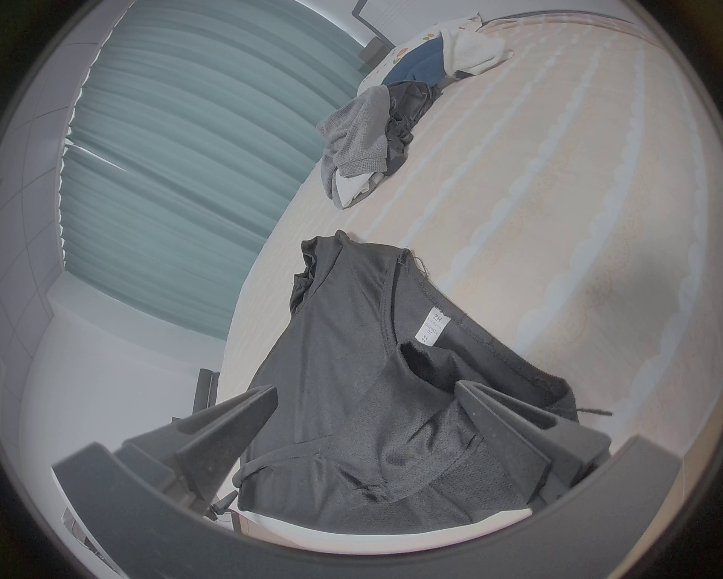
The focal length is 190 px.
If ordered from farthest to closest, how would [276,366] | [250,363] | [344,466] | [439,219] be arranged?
[250,363] > [276,366] > [439,219] > [344,466]

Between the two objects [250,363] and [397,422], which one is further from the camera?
[250,363]

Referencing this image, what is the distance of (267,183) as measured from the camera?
4.265 feet

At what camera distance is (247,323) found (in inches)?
30.07

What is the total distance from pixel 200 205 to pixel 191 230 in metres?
0.263

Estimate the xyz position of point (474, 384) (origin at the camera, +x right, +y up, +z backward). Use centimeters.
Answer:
(5.4, -4.5, -7.9)

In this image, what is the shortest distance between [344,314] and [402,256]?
0.348 ft

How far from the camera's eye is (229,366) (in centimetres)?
81.3

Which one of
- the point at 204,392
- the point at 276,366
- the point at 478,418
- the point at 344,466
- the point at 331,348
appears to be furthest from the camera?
the point at 204,392

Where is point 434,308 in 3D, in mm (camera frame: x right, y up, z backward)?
(62, -15, -158)

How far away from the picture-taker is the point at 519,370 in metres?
0.094

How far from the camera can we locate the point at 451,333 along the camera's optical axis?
0.456ft

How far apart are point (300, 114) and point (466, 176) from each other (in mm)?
1481

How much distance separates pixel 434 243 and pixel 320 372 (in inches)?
8.26

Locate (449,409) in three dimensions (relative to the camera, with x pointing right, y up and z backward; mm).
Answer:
(55, -75, -105)

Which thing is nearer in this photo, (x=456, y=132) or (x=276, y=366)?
(x=456, y=132)

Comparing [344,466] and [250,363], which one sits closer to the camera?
[344,466]

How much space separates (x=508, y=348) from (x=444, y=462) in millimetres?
84

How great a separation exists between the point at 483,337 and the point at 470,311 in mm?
23

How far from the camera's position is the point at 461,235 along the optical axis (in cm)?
16.4

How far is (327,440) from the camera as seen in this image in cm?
18.1

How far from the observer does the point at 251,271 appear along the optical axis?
137.8 cm

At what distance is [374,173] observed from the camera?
0.304 m
